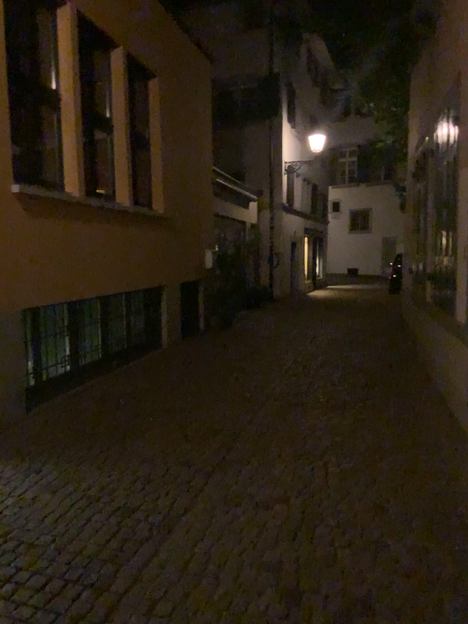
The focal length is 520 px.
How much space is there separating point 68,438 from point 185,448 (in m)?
0.98

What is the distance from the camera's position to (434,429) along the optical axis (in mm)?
4293

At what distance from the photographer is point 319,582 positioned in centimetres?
242

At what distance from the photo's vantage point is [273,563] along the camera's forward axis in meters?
2.58

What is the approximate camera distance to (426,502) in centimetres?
310

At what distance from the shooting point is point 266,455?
391 centimetres

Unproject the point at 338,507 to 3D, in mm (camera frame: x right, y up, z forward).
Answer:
(634, -1209, 3100)

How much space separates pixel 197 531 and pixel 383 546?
100 cm

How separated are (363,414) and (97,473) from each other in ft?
8.02

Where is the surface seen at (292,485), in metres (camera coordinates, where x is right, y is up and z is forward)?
(0.39, -1.19, 3.41)

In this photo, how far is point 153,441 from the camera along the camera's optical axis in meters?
4.22

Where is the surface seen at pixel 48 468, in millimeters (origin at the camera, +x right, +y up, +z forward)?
(-1312, -1159, 3684)

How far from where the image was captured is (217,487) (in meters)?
3.42

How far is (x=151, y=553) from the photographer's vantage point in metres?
2.69

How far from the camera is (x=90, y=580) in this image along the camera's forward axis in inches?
97.3
